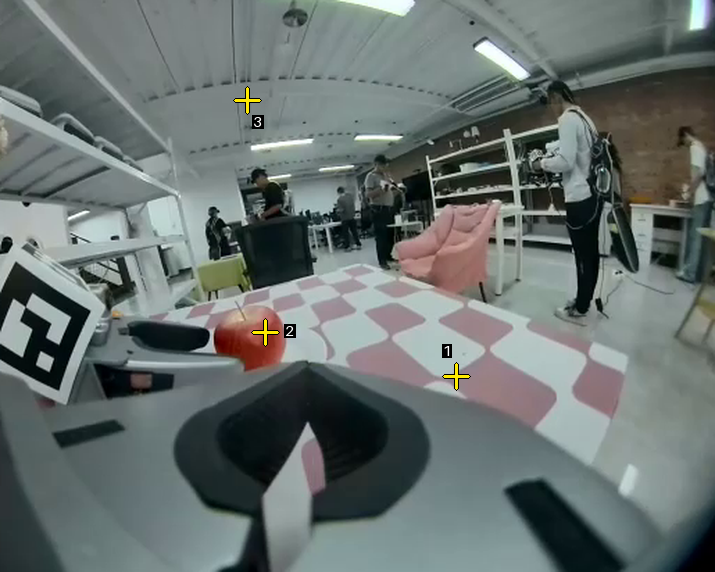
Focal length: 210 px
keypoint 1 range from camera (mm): 202
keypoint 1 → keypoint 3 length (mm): 3677
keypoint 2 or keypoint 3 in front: keypoint 2
